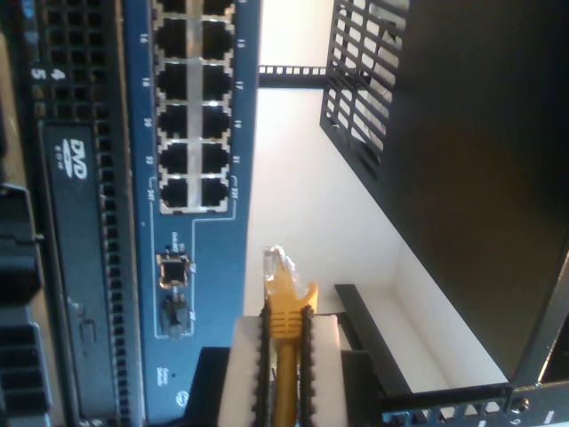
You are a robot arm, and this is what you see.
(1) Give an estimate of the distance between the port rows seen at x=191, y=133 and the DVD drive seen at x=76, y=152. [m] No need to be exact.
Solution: roughly 0.04 metres
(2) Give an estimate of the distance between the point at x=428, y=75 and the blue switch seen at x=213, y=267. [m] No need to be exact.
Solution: roughly 0.25 metres
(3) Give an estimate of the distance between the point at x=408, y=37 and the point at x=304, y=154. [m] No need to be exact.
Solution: roughly 2.37 metres
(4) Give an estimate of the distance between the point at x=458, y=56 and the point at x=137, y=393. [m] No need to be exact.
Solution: roughly 0.28 metres
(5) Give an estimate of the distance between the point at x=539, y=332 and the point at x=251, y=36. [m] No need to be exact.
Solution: roughly 0.21 metres
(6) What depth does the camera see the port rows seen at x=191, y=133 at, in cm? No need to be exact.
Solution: roughly 20 centimetres
